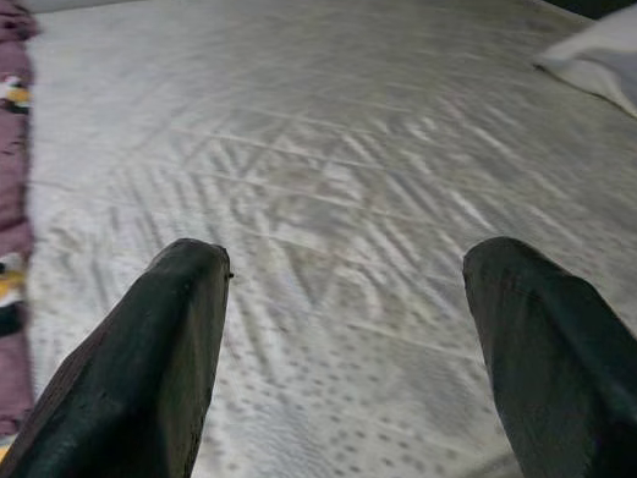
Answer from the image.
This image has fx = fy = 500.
point [309, 150] distance from viewpoint: 75 centimeters
point [325, 117] depth from viewpoint: 82 centimeters
point [368, 97] distance from point [325, 117]: 11 centimeters
distance camera to point [368, 97]: 88 centimeters
point [187, 416] depth value: 8 centimeters
